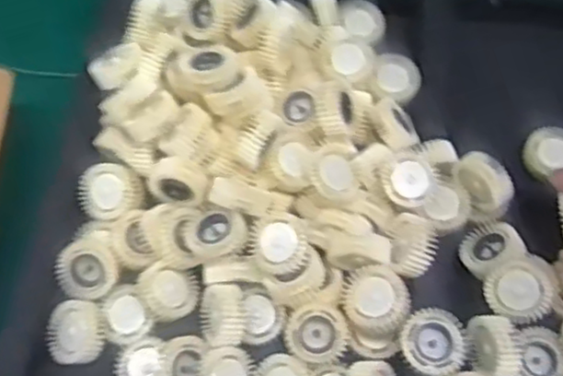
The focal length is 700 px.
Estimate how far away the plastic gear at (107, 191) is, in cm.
38.3
